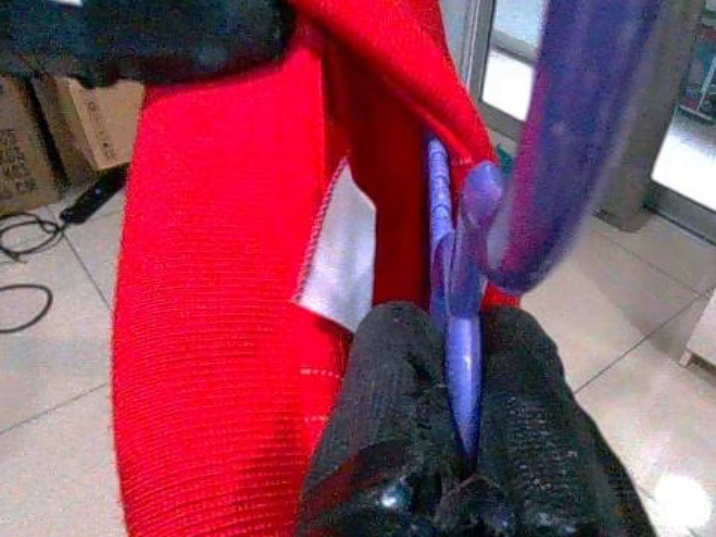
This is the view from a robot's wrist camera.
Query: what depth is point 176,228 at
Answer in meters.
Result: 0.123 meters.
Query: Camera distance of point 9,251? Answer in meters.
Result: 1.310 meters.
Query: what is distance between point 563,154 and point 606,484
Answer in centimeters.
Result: 3.4 centimeters.
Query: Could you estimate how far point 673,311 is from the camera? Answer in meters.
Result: 1.140 meters.
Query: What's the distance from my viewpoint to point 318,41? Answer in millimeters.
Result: 137 millimeters.
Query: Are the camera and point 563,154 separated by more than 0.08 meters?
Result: No.
